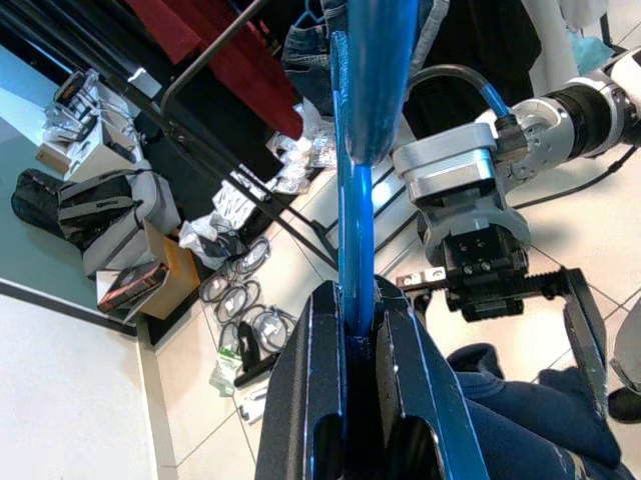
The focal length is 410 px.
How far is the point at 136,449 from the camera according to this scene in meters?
1.152

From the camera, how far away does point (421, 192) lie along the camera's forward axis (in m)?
0.245

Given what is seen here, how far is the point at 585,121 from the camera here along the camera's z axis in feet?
1.000

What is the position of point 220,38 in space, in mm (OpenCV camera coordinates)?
(-202, -388, 778)

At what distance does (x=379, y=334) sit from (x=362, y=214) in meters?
0.025

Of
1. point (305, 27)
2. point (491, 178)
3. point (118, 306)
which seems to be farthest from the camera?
point (118, 306)

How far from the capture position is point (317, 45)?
34.43 inches

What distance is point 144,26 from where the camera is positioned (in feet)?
2.940

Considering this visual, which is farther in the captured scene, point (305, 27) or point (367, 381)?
point (305, 27)

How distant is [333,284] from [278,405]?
32 millimetres

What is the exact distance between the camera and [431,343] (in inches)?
2.93

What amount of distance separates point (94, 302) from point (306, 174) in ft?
3.028

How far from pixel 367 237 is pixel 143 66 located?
98.9 centimetres

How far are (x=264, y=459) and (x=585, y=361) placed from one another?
22.4 cm

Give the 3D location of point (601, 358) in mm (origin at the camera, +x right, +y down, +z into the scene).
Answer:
(148, 65, 214)

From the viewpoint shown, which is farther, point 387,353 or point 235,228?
point 235,228

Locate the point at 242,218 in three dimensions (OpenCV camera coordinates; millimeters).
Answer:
(-328, -79, 1616)

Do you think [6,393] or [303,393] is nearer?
[303,393]

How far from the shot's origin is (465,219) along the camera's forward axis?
0.832 ft

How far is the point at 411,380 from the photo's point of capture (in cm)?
6.7

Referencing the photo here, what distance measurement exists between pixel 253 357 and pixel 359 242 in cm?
122.3

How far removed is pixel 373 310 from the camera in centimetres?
8.2

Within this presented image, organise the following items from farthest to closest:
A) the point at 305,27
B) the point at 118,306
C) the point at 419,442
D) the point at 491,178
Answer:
1. the point at 118,306
2. the point at 305,27
3. the point at 491,178
4. the point at 419,442
